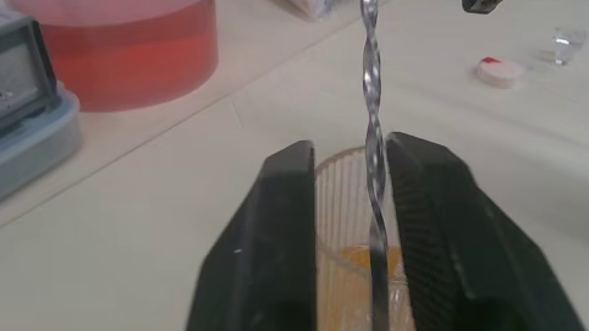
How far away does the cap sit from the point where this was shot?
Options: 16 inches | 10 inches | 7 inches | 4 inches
16 inches
